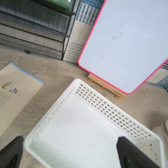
(1) In this image, how far are the gripper's fingertips from the white perforated plastic basket at <103, 103>? No need to be exact. Reply in plain English.
Solution: Approximately 273 mm.
